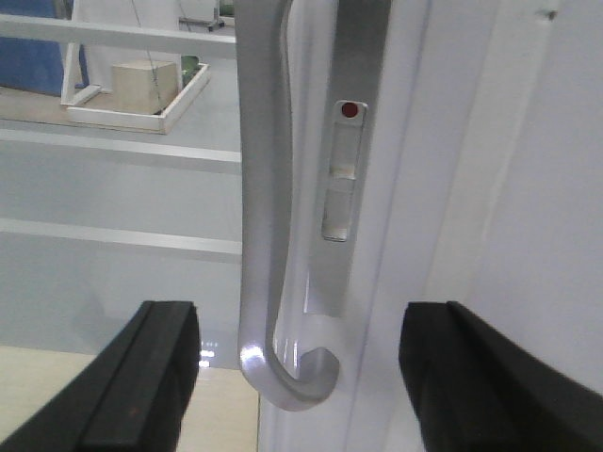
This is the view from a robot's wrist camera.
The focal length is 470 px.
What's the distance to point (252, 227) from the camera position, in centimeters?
23.6 cm.
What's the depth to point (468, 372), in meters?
0.089 m.
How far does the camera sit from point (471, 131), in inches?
10.3 in.
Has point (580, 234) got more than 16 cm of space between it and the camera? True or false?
True.
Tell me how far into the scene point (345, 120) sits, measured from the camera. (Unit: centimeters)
25.6 cm.
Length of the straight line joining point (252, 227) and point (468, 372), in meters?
0.159 m.
